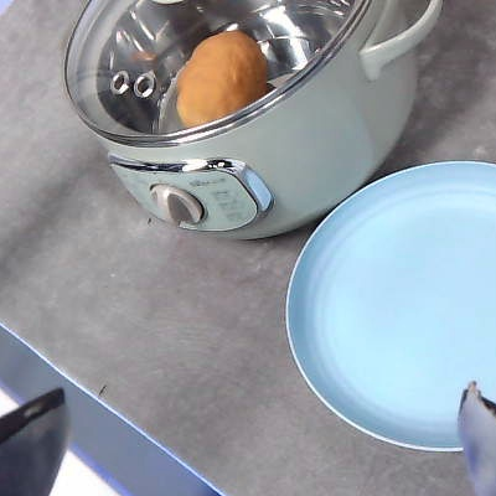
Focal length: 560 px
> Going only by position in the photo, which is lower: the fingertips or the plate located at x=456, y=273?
The fingertips.
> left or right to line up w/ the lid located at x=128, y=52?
Left.
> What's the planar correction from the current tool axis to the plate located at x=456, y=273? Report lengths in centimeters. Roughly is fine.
Right by 13 cm / down by 5 cm.
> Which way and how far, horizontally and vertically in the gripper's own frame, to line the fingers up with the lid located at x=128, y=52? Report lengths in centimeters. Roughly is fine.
Left by 11 cm / up by 9 cm.
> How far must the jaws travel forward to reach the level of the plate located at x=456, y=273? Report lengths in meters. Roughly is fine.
0.24 m.
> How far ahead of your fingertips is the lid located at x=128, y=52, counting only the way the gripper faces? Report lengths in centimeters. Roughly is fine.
38 cm.
